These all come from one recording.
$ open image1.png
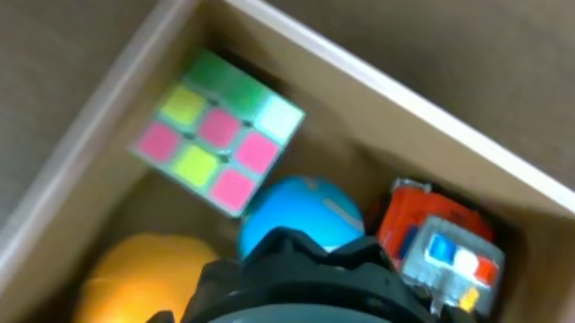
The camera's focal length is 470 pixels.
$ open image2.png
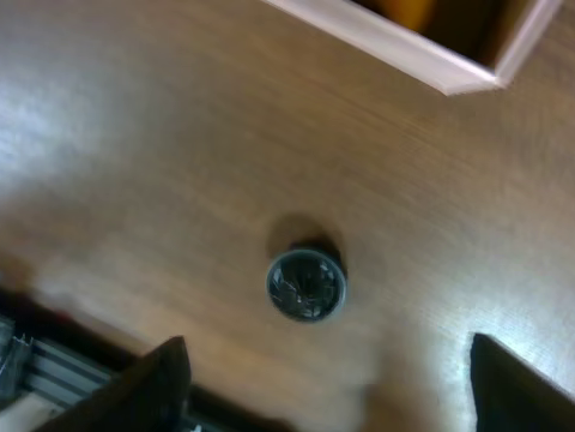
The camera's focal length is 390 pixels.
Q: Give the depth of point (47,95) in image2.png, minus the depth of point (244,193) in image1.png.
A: 1.7 inches
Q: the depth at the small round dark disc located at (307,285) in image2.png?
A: roughly 9.7 inches
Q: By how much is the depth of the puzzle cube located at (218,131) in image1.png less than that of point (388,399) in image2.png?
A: 2.1 inches
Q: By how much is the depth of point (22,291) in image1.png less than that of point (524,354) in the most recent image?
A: 2.0 inches
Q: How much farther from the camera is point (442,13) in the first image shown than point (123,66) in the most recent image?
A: 2.0 inches
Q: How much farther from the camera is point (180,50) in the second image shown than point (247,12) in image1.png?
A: 1.9 inches
